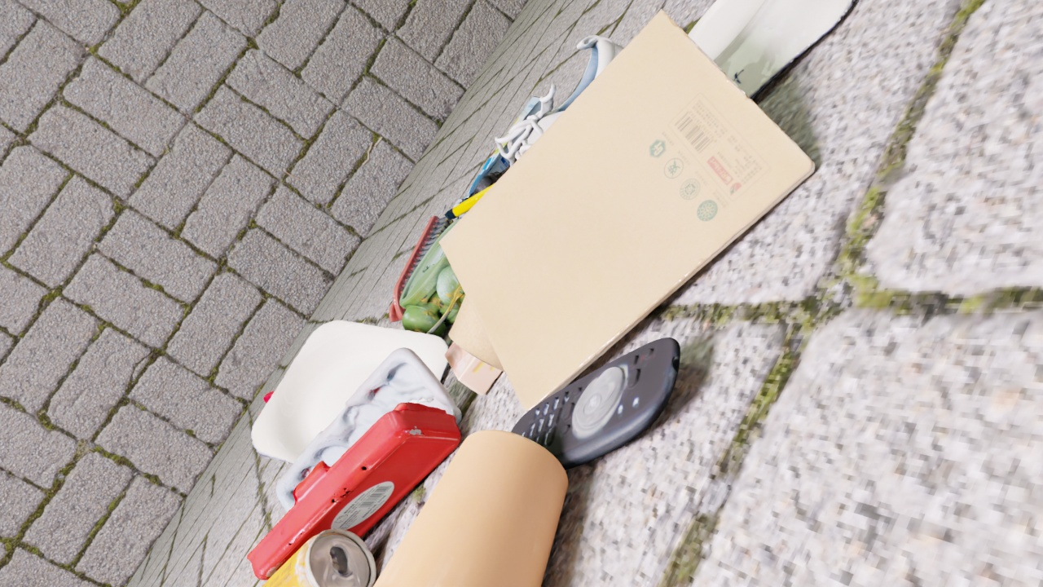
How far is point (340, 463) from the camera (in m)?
0.552
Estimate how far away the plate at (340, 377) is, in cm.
71.5
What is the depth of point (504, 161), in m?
0.884
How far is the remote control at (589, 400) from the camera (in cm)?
38.4
